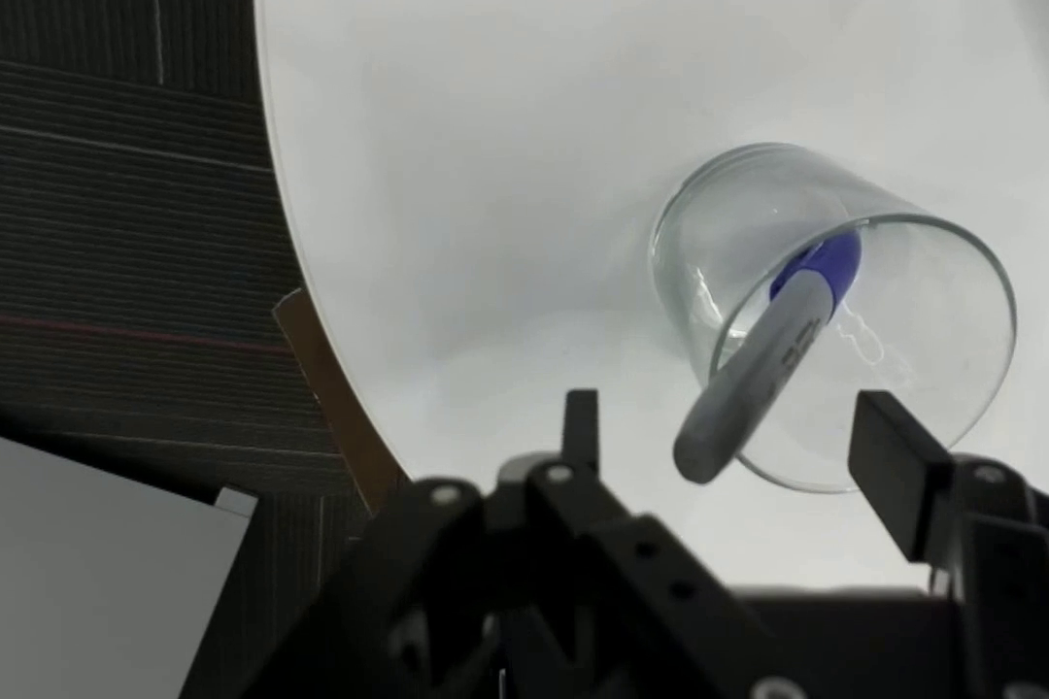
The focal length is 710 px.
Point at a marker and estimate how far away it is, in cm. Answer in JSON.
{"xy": [816, 278], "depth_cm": 21.5}
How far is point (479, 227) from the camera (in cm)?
24.5
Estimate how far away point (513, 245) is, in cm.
25.0
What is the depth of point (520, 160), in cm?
23.5
